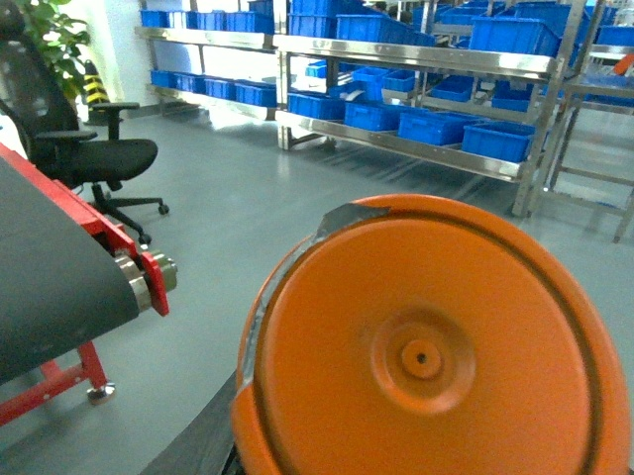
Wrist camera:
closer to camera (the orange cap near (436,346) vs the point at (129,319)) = the orange cap near (436,346)
